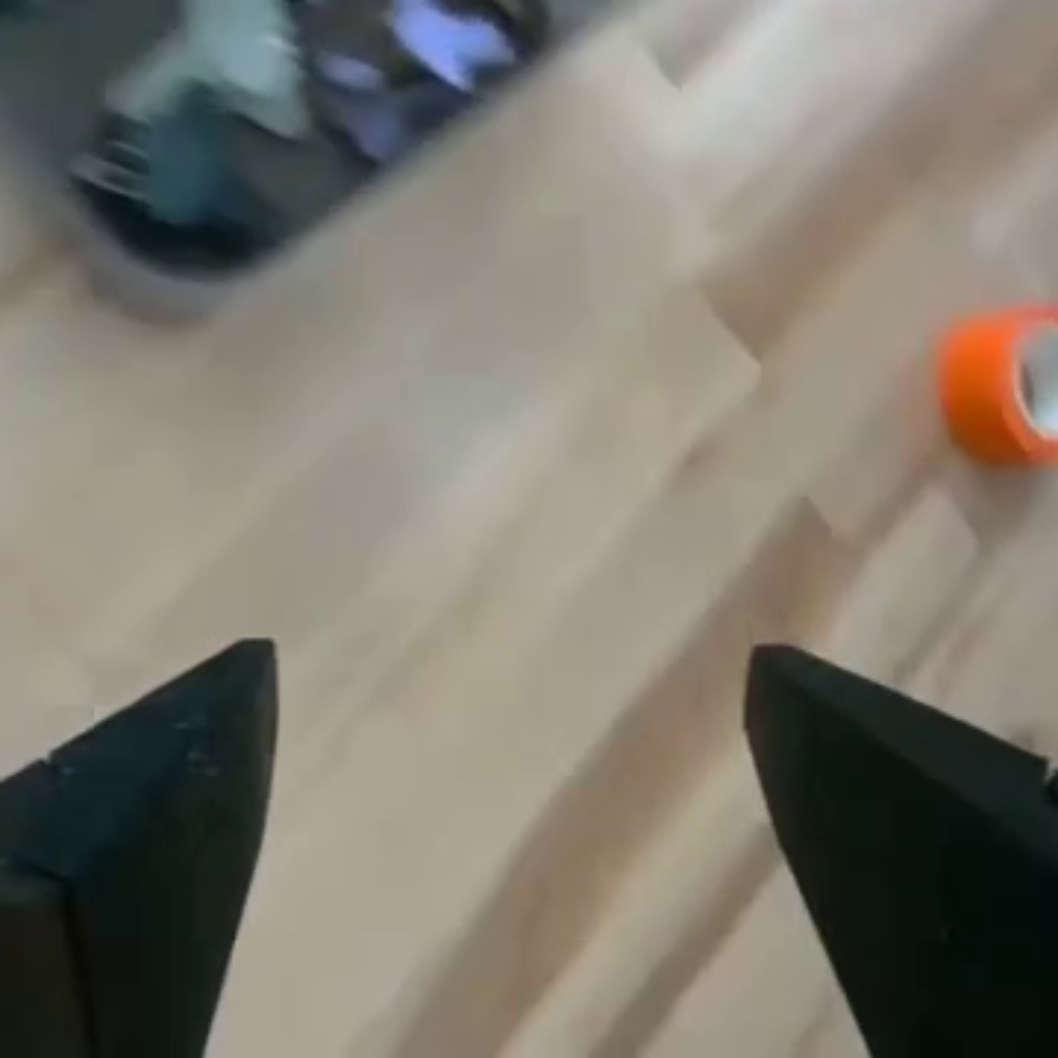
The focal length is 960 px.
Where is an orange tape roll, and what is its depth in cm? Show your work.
Location: (1021, 354)
Opposite edges: (1024, 307), (1024, 462)
Apparent size = 462 - 307 = 155 px
Physical size: about 6.0 cm
Distance = focal length * physical size / apparent size = 960 * 6.0 / 155 = 37.2 cm
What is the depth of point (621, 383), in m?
0.33
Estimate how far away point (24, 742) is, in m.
0.26
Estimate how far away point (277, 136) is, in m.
0.25
